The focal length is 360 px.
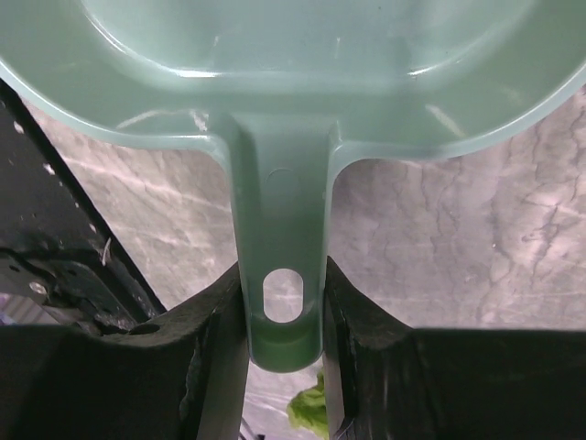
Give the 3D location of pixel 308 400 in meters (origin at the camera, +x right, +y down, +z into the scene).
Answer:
(0.006, 0.123, 0.242)

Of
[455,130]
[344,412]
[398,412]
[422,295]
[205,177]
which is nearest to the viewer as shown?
[398,412]

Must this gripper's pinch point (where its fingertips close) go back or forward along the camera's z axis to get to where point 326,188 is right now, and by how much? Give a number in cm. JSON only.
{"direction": "back", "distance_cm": 5.3}

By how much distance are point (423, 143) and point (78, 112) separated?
0.083 metres

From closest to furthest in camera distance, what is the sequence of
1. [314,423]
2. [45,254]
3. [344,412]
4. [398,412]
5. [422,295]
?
[398,412] < [344,412] < [422,295] < [45,254] < [314,423]

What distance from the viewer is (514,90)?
84 millimetres

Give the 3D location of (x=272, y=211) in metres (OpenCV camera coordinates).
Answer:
(-0.008, -0.002, 0.101)

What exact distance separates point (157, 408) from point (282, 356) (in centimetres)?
7.8

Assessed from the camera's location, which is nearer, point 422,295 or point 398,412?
point 398,412

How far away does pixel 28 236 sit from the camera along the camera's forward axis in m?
0.197

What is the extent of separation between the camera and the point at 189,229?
17.4 cm

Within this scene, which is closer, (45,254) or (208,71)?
(208,71)

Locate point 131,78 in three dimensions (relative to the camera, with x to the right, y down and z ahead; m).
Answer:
(-0.047, -0.039, 0.100)

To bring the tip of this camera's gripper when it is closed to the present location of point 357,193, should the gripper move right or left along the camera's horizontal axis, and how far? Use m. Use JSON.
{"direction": "right", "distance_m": 0.028}

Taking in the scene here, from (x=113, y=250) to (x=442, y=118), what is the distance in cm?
18.0

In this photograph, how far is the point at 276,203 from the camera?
99 millimetres

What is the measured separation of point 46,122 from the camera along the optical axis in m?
0.141

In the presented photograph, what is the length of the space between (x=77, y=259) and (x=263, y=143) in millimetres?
166

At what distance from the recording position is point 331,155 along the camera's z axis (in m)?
0.091

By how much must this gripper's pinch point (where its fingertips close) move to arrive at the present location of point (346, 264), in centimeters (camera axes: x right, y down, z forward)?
(2.8, 0.4, 2.4)

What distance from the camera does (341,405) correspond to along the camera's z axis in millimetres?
64

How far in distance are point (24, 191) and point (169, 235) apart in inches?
2.81

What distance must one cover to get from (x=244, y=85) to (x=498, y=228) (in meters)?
0.111

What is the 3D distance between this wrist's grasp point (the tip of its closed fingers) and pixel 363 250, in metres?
0.038

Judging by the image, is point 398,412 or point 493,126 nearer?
point 398,412

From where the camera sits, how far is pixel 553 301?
0.168 m

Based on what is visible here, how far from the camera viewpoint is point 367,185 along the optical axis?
13.8 centimetres
